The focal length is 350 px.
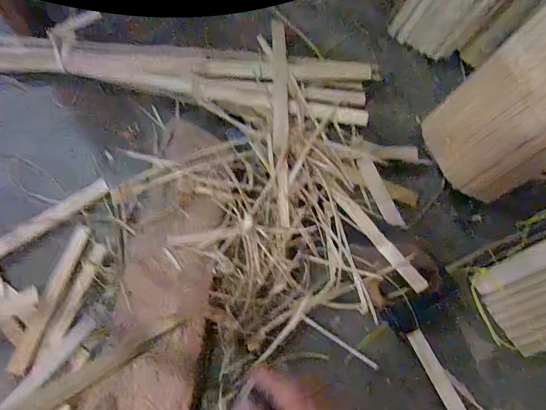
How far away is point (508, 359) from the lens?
0.475m

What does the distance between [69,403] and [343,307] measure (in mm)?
368

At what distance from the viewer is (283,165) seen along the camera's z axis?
51.9cm

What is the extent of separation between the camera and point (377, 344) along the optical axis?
47.7 centimetres

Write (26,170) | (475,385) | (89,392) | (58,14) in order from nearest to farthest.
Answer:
(89,392) → (475,385) → (26,170) → (58,14)

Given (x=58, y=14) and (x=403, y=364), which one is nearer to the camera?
(x=403, y=364)

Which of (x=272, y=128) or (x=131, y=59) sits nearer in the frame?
(x=272, y=128)

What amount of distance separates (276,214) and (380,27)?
509 millimetres

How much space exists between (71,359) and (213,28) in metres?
0.566

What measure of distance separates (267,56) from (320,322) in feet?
1.417

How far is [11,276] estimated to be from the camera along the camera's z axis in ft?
1.649

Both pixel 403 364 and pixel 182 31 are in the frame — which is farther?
pixel 182 31

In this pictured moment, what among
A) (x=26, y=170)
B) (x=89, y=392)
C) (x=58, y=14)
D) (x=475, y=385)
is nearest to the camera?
(x=89, y=392)

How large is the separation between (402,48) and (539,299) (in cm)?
51.9

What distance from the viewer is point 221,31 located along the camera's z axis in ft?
2.039

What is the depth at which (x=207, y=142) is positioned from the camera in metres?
0.543

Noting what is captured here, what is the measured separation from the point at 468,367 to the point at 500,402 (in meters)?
0.055

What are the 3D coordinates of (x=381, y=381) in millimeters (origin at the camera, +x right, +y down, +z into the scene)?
(144, 234, 462)

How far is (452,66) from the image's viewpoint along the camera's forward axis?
0.674 meters

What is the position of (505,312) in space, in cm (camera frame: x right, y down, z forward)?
(32.1, 14.7, 48.1)

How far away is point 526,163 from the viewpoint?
0.479 m

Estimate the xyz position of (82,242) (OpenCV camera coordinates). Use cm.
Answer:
(-28.4, 5.6, 51.9)

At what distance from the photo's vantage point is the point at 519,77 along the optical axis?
459mm
